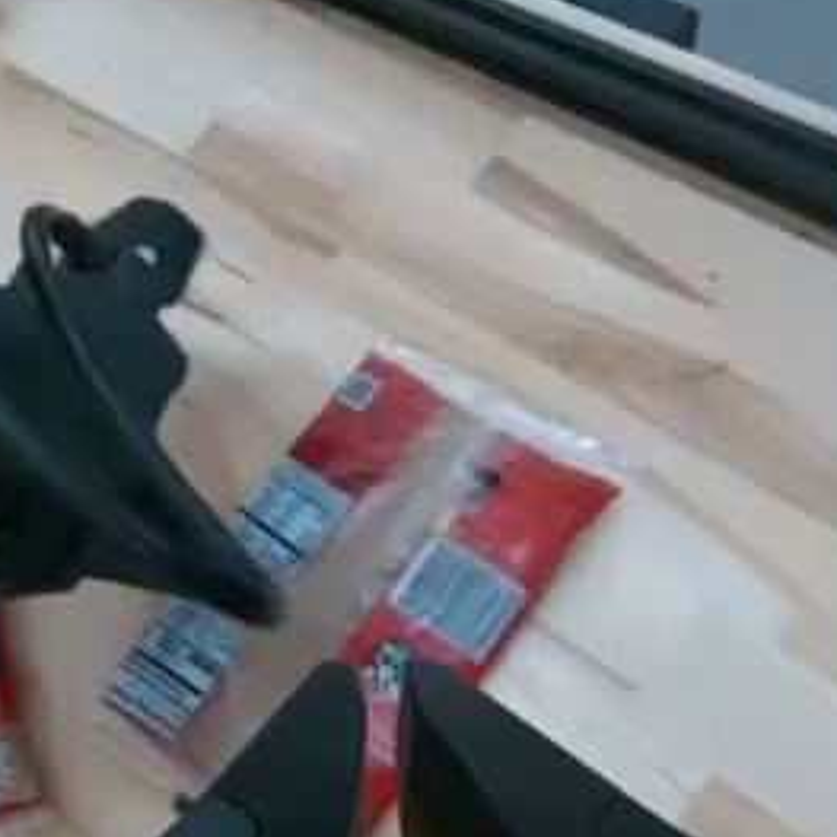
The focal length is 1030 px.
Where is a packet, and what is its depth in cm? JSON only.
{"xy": [431, 498], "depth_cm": 34.9}
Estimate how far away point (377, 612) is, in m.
0.336
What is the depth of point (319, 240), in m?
0.411
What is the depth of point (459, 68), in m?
0.422
